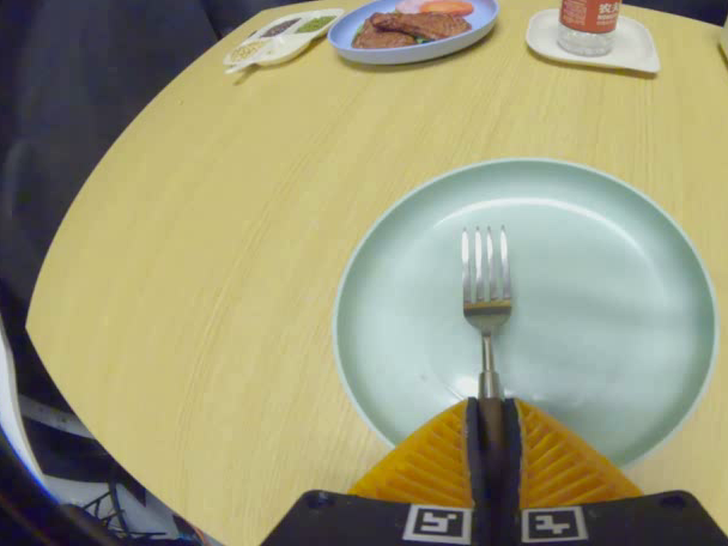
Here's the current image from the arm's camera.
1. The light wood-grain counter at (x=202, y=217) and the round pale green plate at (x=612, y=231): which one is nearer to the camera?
round pale green plate
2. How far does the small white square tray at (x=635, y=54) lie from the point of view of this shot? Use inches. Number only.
10.2
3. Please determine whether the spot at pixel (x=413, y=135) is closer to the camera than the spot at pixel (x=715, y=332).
No
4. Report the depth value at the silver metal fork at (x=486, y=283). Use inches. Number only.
7.8
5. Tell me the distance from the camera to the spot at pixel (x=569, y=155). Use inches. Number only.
9.2
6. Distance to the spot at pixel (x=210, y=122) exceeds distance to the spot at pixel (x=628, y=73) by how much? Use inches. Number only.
5.9
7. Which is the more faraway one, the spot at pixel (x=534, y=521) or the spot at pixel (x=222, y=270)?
spot at pixel (x=222, y=270)
